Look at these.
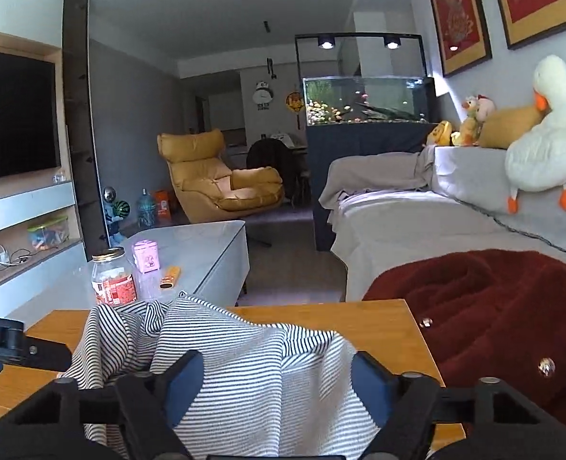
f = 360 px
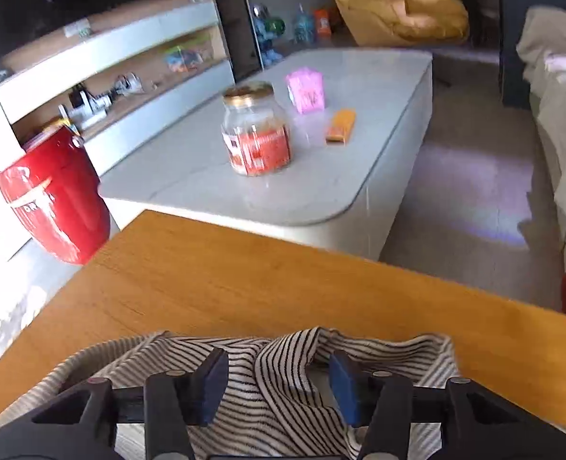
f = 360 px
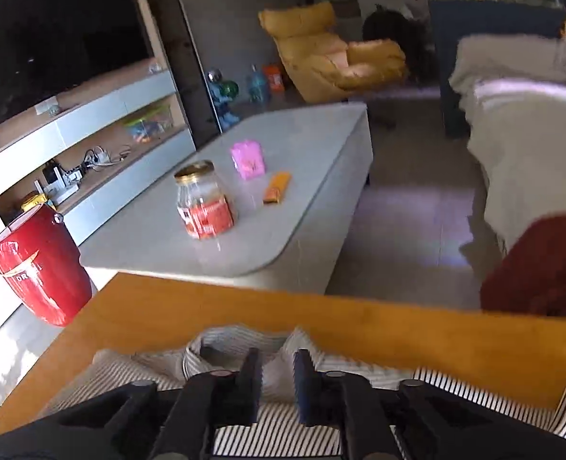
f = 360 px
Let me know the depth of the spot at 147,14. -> 2.26 meters
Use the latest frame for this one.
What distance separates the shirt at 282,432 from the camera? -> 0.20 meters
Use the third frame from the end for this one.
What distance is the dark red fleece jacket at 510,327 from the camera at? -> 0.31 meters
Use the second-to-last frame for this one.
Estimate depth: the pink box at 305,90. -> 0.77 meters
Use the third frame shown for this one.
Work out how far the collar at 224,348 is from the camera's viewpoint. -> 0.27 meters
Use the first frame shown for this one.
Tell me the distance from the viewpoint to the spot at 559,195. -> 0.81 meters
